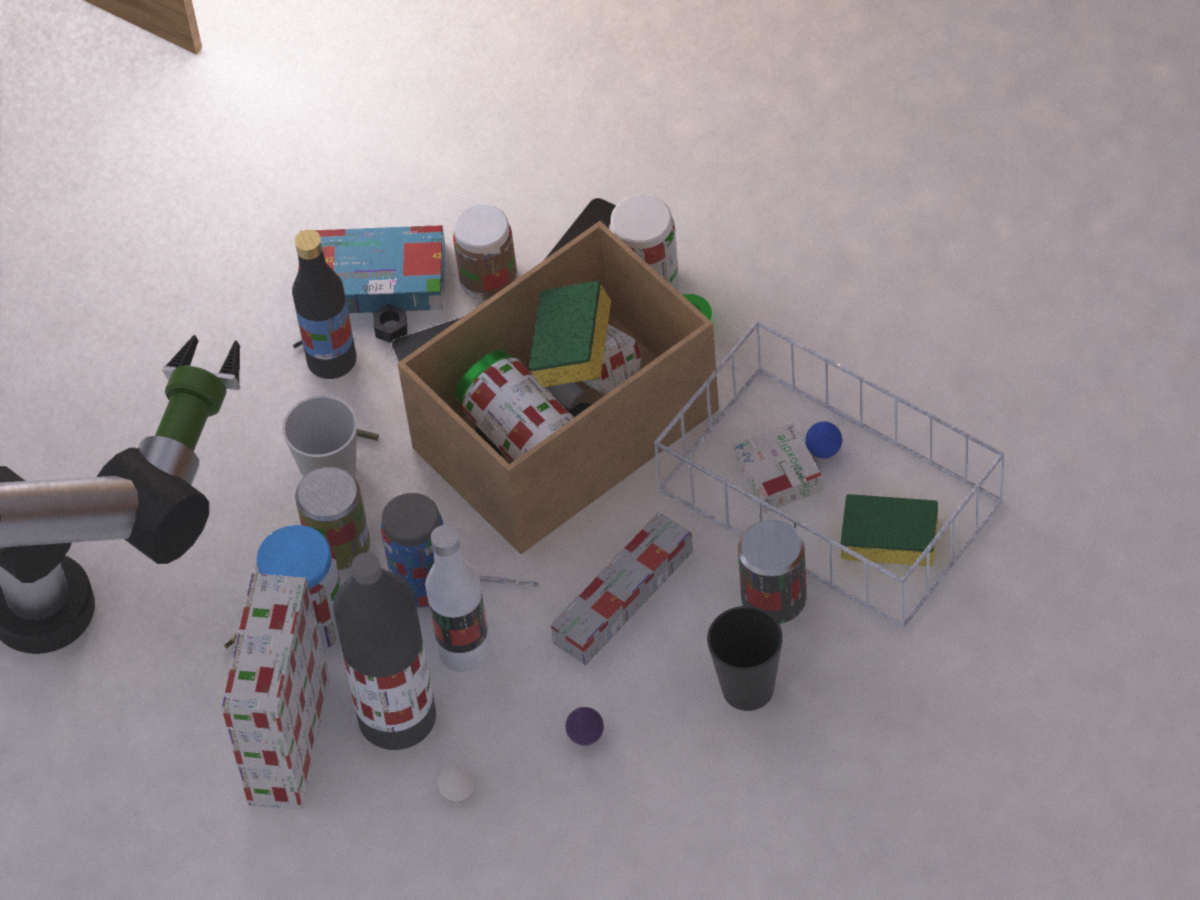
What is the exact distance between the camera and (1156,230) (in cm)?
479.3

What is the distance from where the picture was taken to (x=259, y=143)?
4958 mm

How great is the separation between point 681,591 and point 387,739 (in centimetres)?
38.1

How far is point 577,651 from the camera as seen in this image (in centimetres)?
448.5

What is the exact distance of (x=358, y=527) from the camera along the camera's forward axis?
4544 millimetres

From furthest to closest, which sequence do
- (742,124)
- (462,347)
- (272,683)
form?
(742,124) > (462,347) > (272,683)

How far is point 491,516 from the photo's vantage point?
180.80 inches

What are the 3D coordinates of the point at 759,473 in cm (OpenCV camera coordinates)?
(18.3, 2.7, 459.3)

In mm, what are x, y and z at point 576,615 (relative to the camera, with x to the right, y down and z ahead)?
(-26, 185, 4488)

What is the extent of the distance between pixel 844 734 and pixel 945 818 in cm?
15.2

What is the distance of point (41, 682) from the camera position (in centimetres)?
453.1

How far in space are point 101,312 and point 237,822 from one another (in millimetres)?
735

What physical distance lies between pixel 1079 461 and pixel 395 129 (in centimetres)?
96.5

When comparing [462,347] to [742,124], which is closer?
[462,347]

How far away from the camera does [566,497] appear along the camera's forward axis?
457.4cm

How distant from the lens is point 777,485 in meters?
4.582

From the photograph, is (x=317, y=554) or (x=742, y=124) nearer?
(x=317, y=554)
